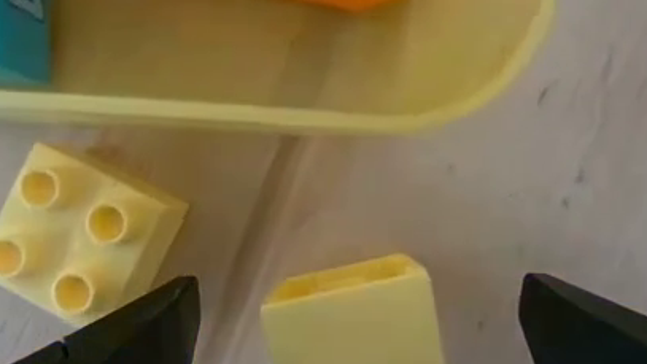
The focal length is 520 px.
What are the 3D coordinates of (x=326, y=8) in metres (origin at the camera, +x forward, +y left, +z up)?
(0.129, -0.001, 0.043)

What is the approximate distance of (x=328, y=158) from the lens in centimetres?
12.7

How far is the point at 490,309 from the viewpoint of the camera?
125mm

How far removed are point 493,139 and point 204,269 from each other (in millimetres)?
78

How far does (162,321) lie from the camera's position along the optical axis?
8.5 centimetres

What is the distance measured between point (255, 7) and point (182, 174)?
1.78 inches

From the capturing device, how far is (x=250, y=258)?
0.416 ft

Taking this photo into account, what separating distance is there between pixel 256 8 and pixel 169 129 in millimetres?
37

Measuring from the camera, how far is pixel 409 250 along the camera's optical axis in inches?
4.96

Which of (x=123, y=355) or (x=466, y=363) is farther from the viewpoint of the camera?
(x=466, y=363)

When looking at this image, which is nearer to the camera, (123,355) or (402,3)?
(123,355)

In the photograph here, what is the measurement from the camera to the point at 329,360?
0.094m

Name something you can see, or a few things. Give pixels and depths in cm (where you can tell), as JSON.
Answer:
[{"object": "yellow bin", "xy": [280, 97]}, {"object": "pale yellow block", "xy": [353, 331], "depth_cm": 9.4}]

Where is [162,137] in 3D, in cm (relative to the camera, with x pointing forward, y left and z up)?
(12.8, 4.0, 1.1)

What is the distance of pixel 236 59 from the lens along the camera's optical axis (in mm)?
129

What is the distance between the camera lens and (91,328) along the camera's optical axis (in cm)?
7.7
